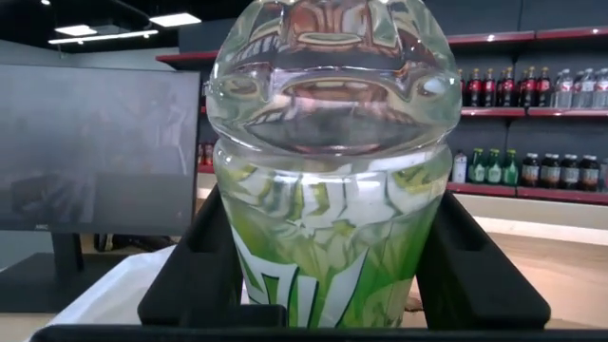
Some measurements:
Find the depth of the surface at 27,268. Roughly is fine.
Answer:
Close to 61 cm.
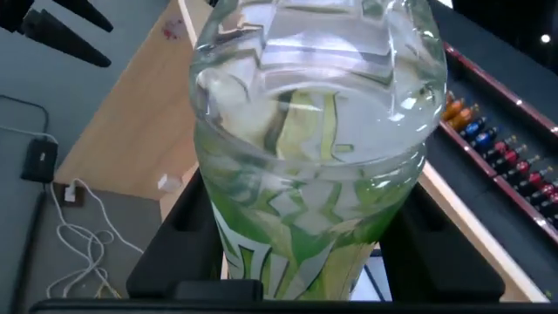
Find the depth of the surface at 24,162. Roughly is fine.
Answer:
Close to 108 cm.
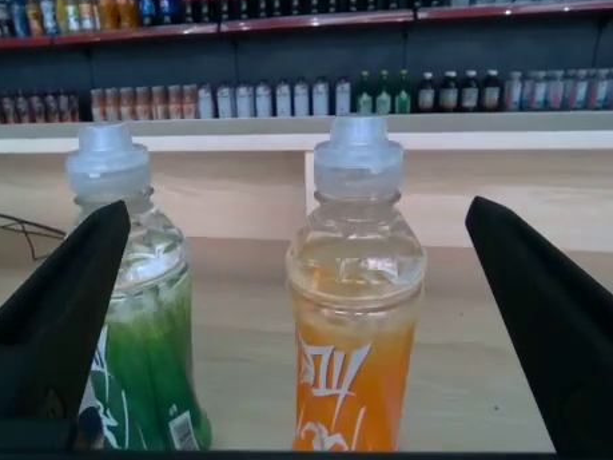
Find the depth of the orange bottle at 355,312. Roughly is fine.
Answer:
Close to 18 cm.
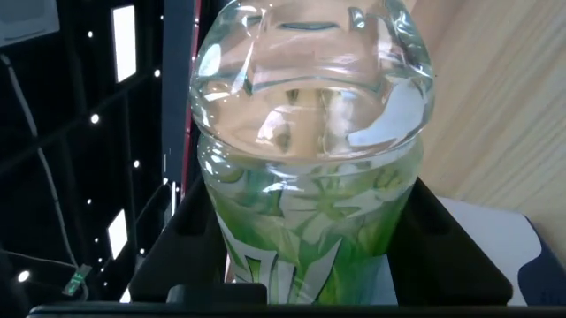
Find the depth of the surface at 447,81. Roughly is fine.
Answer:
Close to 31 cm.
